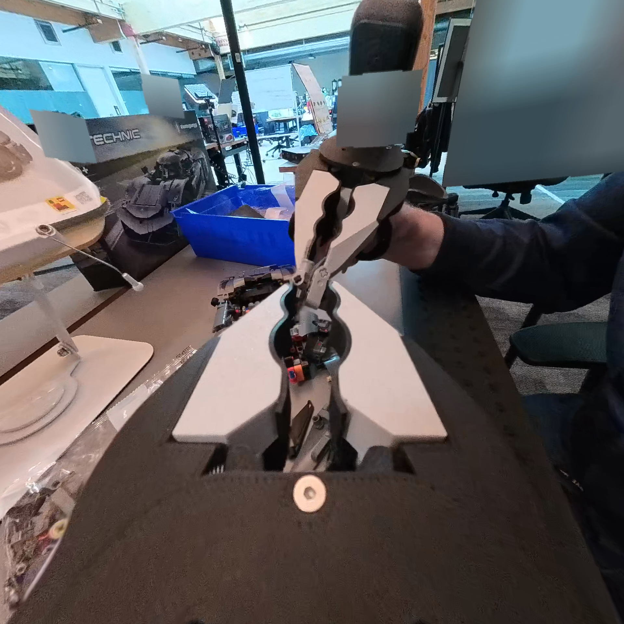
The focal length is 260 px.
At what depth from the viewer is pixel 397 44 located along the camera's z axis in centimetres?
16.6

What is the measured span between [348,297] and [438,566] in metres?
0.09

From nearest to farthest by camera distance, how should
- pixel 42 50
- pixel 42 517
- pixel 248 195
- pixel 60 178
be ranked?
1. pixel 42 517
2. pixel 60 178
3. pixel 248 195
4. pixel 42 50

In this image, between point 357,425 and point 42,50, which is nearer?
point 357,425

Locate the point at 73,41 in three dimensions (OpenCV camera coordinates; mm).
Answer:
(-4533, -5138, 4971)

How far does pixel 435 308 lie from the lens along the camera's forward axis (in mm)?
344

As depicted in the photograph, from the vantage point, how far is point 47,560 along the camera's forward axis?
0.19 metres

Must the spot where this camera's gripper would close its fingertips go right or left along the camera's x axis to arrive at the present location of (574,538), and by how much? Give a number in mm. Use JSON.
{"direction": "right", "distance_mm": 163}

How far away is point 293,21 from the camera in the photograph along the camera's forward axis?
4.72m

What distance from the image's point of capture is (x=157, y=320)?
41.5 centimetres

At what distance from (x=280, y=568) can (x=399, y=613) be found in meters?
0.02

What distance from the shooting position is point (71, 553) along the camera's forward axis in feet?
0.15

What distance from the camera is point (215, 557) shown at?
0.04m

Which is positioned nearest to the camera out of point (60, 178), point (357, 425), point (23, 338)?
point (357, 425)

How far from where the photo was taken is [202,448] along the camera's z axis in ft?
0.20

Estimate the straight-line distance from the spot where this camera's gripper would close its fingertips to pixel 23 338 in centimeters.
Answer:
52.4

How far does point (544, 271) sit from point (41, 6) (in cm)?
834.2

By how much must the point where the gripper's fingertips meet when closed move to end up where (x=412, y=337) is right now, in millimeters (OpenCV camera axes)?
(119, 46, 156)

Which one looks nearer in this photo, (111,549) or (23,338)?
(111,549)

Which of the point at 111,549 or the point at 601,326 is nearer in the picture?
the point at 111,549

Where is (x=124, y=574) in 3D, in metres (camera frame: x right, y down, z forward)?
(-0.029, 0.040, 0.040)

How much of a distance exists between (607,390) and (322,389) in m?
0.27

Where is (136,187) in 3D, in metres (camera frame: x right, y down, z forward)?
(-0.341, -0.242, 0.507)

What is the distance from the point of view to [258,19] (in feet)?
15.43

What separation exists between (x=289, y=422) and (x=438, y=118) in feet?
9.51

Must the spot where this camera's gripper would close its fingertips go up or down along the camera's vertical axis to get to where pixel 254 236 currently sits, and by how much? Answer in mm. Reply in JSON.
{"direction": "up", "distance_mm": 121}

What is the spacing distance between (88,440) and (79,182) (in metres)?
0.27
